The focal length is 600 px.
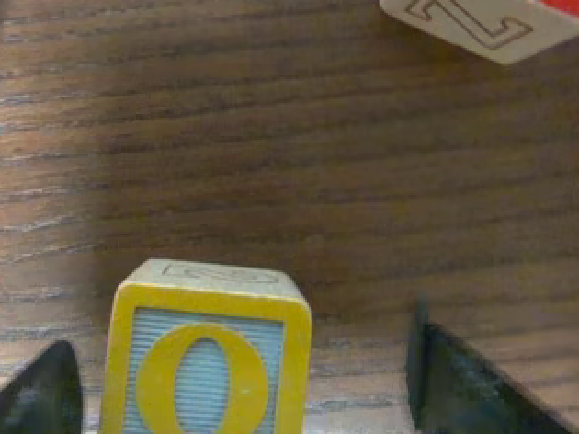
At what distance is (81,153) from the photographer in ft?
0.377

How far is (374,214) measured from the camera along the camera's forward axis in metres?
0.121

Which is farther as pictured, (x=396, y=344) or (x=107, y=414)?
(x=396, y=344)

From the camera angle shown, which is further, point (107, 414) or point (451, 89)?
point (451, 89)

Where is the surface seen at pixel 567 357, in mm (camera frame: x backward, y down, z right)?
(-126, 28, 55)

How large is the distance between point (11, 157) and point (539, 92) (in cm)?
10.7

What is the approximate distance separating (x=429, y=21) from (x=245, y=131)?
0.135 ft

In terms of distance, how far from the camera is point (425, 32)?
12.1cm

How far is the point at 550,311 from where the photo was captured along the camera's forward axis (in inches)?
4.94

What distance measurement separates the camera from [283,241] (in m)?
0.120

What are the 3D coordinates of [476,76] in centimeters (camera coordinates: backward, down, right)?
(-12.2, -2.8, 3.7)

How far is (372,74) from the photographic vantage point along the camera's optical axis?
4.72 inches

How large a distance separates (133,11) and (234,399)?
0.076m

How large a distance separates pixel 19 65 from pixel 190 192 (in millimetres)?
43

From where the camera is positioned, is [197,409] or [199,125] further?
[199,125]

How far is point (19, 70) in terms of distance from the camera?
0.113 meters

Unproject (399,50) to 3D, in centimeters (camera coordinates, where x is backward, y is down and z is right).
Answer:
(-12.0, -3.4, 2.2)

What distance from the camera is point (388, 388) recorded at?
0.123 meters

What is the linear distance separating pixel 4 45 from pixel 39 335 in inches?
2.30

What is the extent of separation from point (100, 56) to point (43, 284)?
0.047 meters

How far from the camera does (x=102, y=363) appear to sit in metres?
0.117
